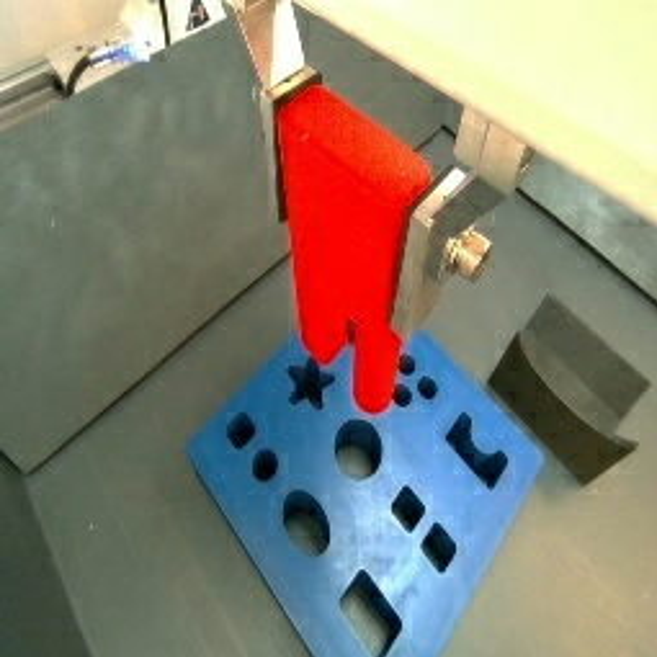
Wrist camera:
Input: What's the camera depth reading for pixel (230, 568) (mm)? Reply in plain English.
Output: 358mm.
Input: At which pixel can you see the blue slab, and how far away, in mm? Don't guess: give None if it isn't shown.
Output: (390, 477), 350mm
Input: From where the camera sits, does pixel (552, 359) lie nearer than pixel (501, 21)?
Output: no
